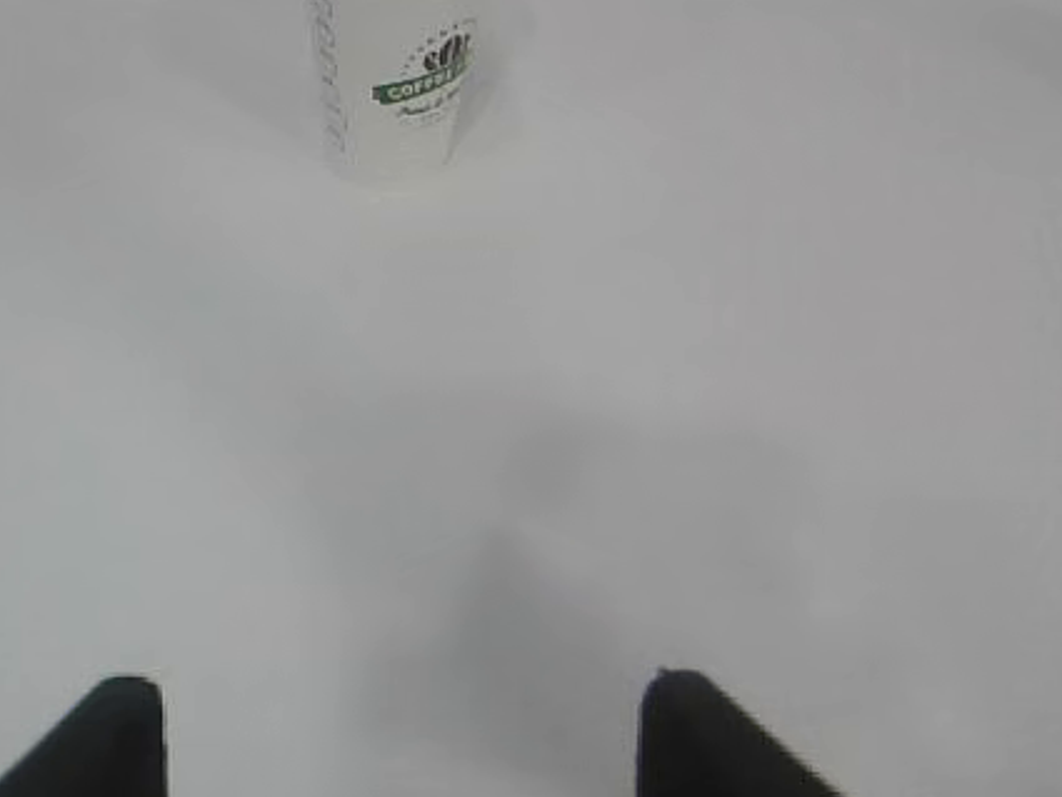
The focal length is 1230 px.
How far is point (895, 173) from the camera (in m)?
0.57
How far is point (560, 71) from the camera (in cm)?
61.7
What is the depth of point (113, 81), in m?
0.60
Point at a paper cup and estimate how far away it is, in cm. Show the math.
Position in the image: (398, 28)
Endpoints: (311, 33), (481, 33)
Apparent span = 481 - 311 = 170 px
Physical span ≈ 6.9 cm
Depth = focal length * physical span / apparent span = 1230 * 6.9 / 170 = 49.9 cm
